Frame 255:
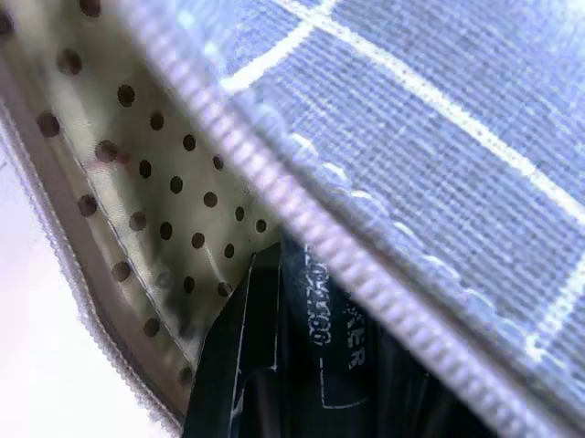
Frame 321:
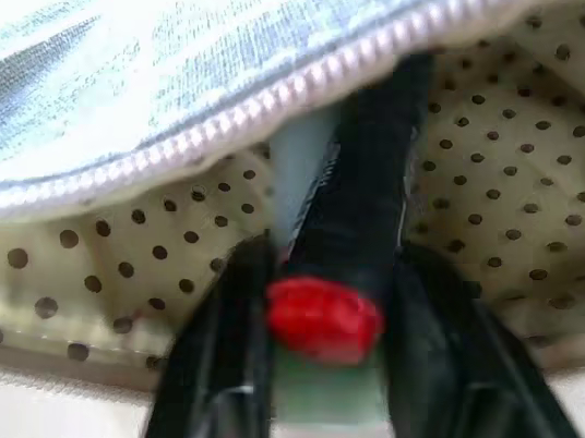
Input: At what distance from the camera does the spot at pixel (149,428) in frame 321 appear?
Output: Measured from the camera, the spot at pixel (149,428) in frame 321 is 58mm away.
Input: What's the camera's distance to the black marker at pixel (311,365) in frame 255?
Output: The distance between the lens and the black marker at pixel (311,365) in frame 255 is 65mm.
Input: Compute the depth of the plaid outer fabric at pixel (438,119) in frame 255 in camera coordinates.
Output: The z-distance from the camera to the plaid outer fabric at pixel (438,119) in frame 255 is 60mm.
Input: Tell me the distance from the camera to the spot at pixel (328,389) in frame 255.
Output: The spot at pixel (328,389) in frame 255 is at a depth of 64mm.
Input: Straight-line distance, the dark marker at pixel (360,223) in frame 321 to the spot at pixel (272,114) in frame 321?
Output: Measured in 3D, the distance from the dark marker at pixel (360,223) in frame 321 to the spot at pixel (272,114) in frame 321 is 24mm.
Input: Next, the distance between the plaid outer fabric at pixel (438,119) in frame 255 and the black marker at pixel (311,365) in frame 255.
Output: The straight-line distance between the plaid outer fabric at pixel (438,119) in frame 255 and the black marker at pixel (311,365) in frame 255 is 48mm.
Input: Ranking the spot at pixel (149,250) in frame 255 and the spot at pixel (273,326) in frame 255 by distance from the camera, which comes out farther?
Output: For the spot at pixel (149,250) in frame 255 versus the spot at pixel (273,326) in frame 255, the deeper object is the spot at pixel (149,250) in frame 255.
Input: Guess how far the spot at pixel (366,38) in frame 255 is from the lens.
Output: The distance between the lens and the spot at pixel (366,38) in frame 255 is 62mm.
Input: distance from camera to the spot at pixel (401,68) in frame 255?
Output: The camera is separated from the spot at pixel (401,68) in frame 255 by 61mm.
